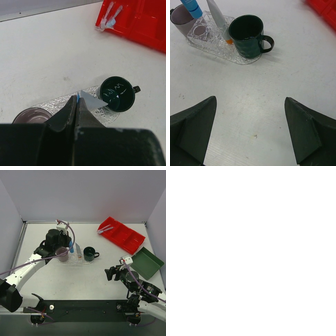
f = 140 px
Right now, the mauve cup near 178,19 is 41.9 cm from the gripper tips.
